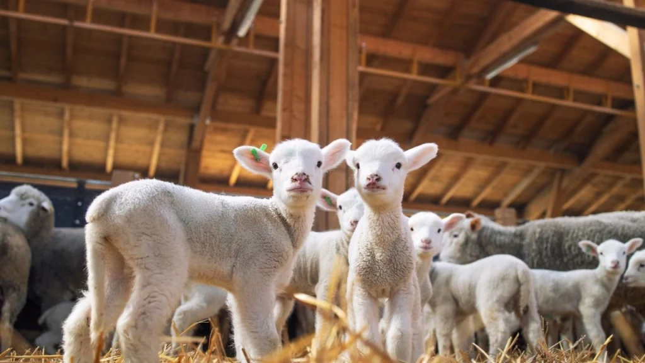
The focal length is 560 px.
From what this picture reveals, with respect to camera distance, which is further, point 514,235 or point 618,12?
point 514,235

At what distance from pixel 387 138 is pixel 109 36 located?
8330mm

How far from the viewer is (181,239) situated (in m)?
2.03

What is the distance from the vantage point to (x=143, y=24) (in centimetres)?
960

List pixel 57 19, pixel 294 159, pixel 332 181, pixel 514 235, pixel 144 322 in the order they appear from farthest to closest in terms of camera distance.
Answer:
pixel 57 19 > pixel 514 235 > pixel 332 181 > pixel 294 159 > pixel 144 322

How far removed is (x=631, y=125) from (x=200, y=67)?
985cm

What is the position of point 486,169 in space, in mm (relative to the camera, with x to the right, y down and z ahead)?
(4108, -307, 14070)

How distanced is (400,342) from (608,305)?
145 inches

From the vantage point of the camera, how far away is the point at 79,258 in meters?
5.33

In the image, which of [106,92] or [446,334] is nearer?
[446,334]

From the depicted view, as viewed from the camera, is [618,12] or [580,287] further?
[580,287]

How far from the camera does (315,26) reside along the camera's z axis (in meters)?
4.65

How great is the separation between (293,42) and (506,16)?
6.56 metres

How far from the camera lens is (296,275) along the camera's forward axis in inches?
155

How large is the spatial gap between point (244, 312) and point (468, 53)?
971 cm

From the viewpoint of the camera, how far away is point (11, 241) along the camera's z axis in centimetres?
457

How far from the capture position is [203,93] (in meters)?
10.8

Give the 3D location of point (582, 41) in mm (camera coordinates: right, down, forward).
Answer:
(5061, -2711, 10922)

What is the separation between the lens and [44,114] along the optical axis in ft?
35.3

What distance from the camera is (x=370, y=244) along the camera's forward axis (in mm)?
2570

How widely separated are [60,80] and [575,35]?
9735 millimetres

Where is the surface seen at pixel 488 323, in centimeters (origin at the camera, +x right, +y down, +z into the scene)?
(116, 99, 392)

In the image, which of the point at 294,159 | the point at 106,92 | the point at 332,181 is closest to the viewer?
the point at 294,159
